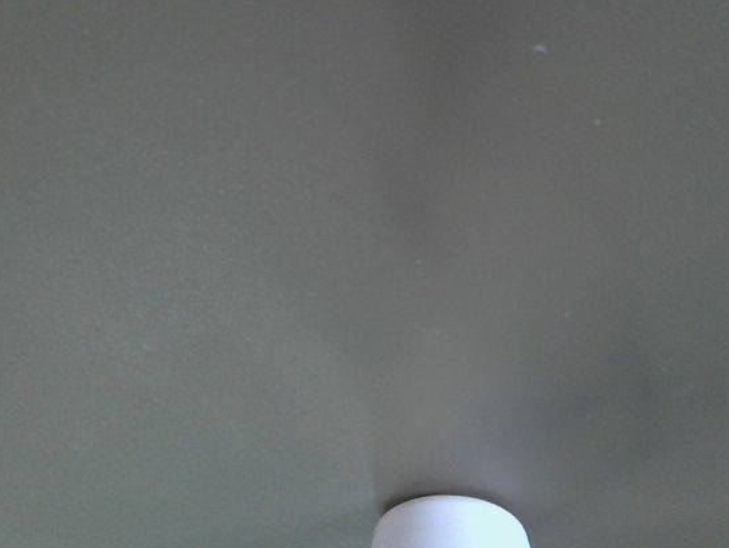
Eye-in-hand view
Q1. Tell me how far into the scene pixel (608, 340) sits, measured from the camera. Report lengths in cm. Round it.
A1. ~17 cm

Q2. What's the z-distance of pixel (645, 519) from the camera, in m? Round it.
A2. ~0.23 m

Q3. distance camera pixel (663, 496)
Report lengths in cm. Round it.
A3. ~22 cm

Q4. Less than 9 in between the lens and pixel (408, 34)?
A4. Yes

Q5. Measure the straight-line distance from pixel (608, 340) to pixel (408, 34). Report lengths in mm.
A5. ~99 mm

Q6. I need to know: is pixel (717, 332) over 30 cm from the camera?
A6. No

